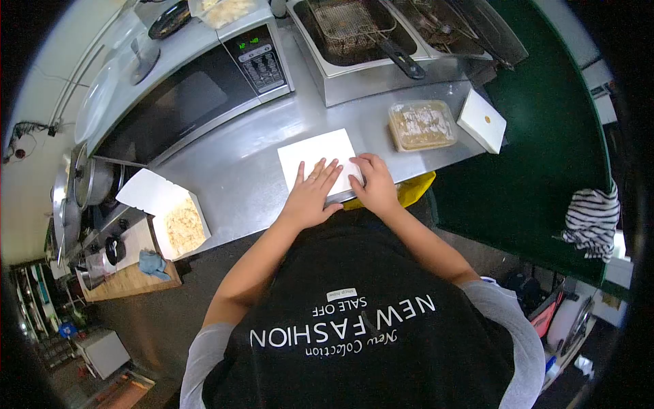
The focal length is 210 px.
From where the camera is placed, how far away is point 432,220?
1.282m

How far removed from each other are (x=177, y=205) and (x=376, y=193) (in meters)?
0.535

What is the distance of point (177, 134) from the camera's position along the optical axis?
1.530 ft

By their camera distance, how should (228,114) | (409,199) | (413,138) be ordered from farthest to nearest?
(409,199)
(228,114)
(413,138)

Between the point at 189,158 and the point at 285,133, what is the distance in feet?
0.979

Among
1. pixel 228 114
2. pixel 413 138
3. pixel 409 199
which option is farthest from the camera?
pixel 409 199

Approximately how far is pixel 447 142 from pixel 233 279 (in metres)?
0.565

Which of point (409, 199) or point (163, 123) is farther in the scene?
point (409, 199)

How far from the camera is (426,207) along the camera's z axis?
4.391 ft

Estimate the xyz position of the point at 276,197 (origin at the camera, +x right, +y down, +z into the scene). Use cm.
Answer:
(-11.1, -3.3, 52.5)

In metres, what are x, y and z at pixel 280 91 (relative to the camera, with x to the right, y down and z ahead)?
(-0.106, -0.315, 0.486)

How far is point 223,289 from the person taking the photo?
33.5cm

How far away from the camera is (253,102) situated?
49.0 cm

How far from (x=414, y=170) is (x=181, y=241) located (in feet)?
2.232

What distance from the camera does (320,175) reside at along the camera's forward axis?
1.496 feet

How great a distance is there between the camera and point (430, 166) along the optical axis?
49.8 cm

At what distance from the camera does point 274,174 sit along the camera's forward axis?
524 millimetres

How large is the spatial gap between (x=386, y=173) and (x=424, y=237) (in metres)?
0.156

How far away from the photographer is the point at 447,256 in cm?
33.0

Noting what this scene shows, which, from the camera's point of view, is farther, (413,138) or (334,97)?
(334,97)

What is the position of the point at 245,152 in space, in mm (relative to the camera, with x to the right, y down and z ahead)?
(-200, -156, 522)

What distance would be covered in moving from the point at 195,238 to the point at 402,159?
60.3cm

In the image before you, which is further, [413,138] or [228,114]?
[228,114]
